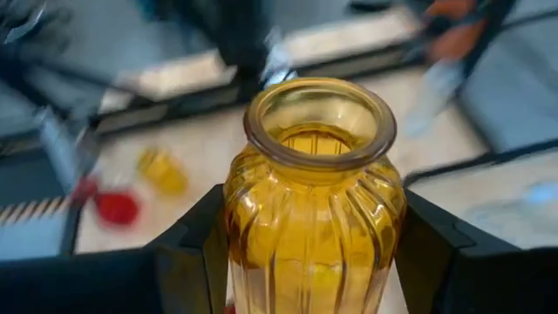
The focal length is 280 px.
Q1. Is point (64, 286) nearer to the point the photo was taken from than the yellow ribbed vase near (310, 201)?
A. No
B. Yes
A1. B. Yes

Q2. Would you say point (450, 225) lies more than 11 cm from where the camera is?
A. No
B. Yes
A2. A. No

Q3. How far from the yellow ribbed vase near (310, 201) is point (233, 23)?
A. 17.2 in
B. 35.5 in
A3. A. 17.2 in

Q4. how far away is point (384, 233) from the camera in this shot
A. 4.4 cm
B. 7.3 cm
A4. B. 7.3 cm

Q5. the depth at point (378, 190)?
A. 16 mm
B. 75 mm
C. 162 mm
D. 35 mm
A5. B. 75 mm

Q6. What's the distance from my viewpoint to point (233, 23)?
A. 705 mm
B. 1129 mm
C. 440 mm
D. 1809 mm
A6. C. 440 mm

